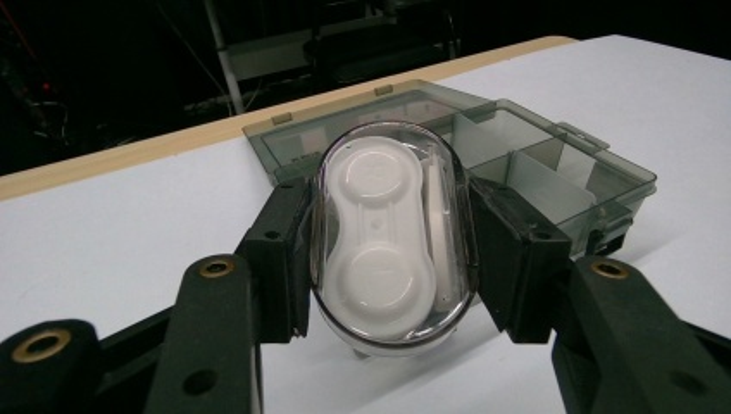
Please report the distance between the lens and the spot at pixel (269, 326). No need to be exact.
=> 8cm
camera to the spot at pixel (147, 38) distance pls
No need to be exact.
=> 132cm
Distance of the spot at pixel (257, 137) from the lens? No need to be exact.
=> 35cm
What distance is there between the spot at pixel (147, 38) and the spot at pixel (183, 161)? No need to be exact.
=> 128cm
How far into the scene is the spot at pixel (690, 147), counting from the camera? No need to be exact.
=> 30cm
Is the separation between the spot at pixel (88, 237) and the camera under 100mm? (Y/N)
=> N
